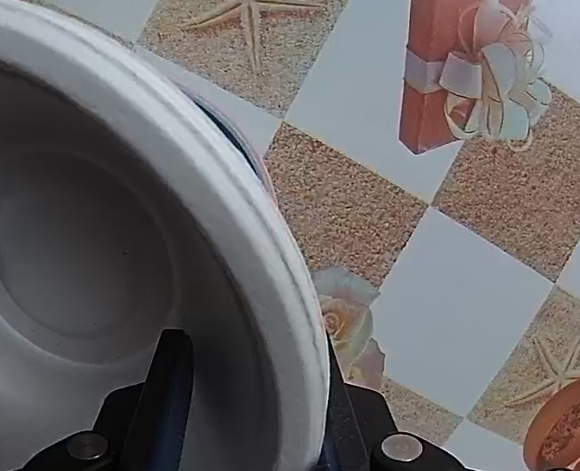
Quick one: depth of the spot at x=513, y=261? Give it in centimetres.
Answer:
17.8 centimetres, roughly.
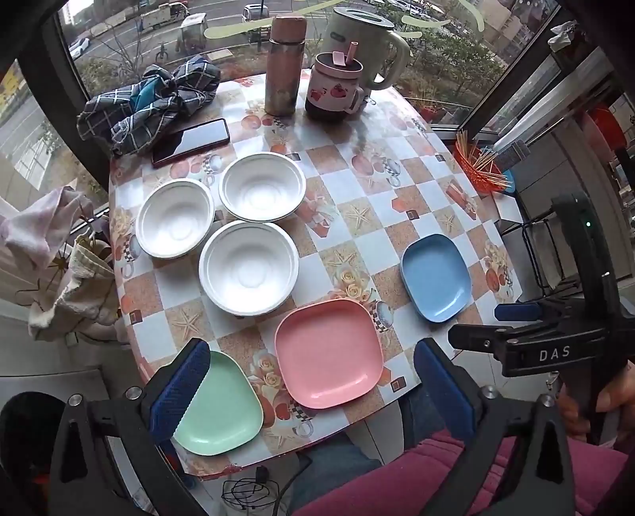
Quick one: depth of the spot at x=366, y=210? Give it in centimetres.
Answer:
39.7 centimetres, roughly.
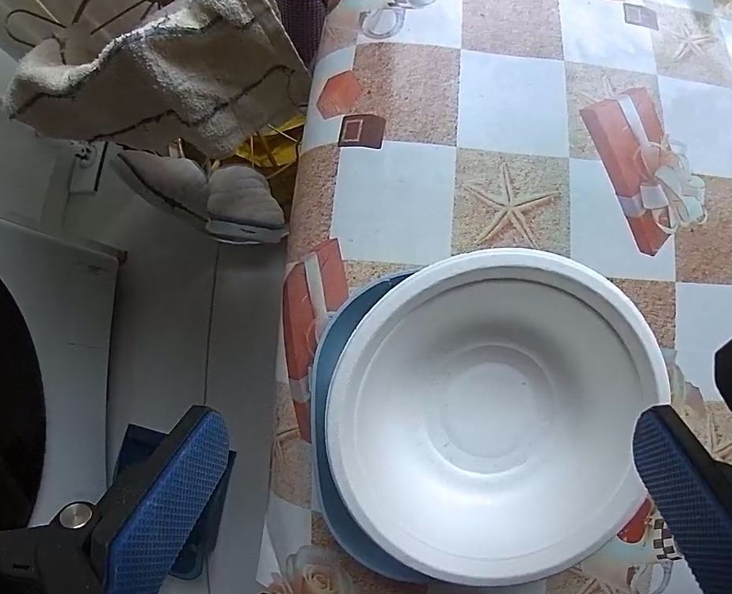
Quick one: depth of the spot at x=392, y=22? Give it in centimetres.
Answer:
25.4 centimetres, roughly.
